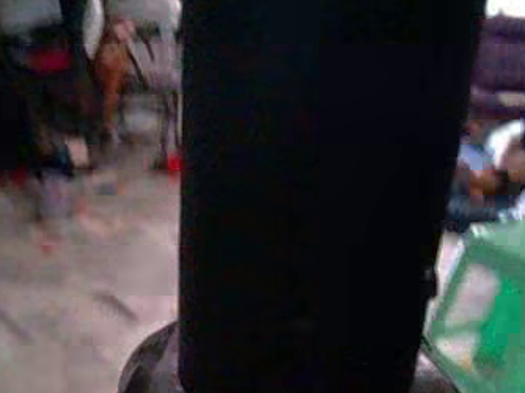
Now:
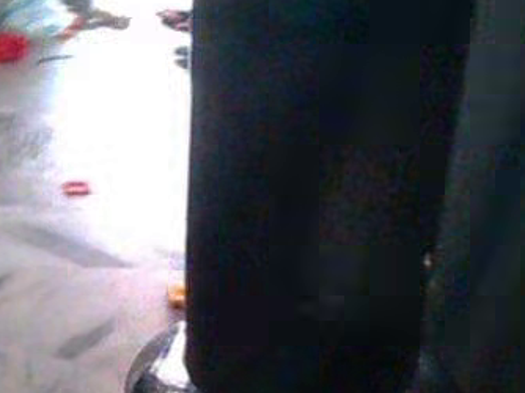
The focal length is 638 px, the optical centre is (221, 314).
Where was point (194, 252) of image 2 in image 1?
on the gripper
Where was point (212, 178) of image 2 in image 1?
on the gripper
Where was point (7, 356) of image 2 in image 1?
out of view
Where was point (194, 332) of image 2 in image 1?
on the gripper
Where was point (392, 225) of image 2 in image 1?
on the gripper
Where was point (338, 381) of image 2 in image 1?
on the gripper
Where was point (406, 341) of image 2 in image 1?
on the gripper
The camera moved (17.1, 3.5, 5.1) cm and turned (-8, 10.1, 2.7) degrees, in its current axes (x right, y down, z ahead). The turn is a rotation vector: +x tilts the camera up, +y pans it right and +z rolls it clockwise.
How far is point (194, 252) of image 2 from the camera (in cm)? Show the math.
Same point in image 1: it moves with the camera, so can't triangulate
Estimated depth ≈ 6.5 cm
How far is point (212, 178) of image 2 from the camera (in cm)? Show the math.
Same point in image 1: it moves with the camera, so can't triangulate
Estimated depth ≈ 6.0 cm
